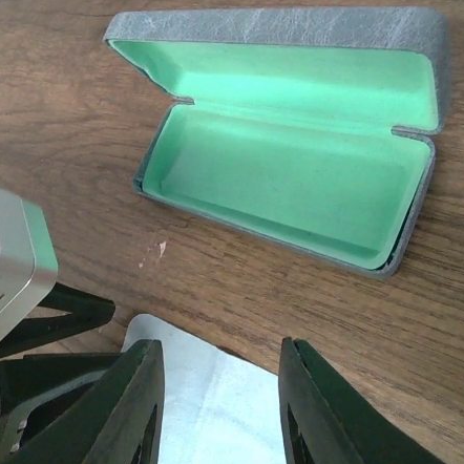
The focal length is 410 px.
Planning a pinch grasp on the case: how wide is it (centimeters)? Answer in JSON.
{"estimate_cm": 10.2}
Along the viewing direction, how far away is the case (centimeters)? Answer in JSON.
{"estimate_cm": 23.0}
